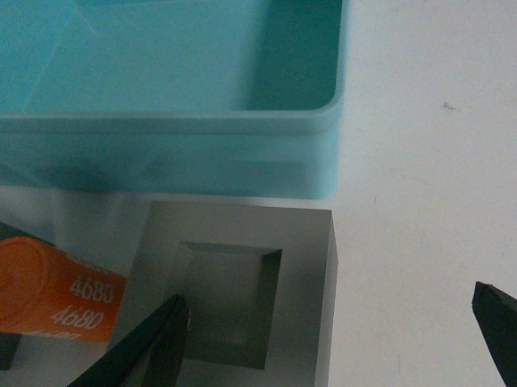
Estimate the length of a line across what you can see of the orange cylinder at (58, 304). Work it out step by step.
True size: about 4.6 cm
Opposite edges: (55, 336), (64, 253)
Apparent size = sqrt((64 - 55)^2 + (336 - 253)^2) = 83 px
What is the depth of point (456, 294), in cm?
21.4
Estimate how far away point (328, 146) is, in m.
0.182
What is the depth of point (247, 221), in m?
0.163
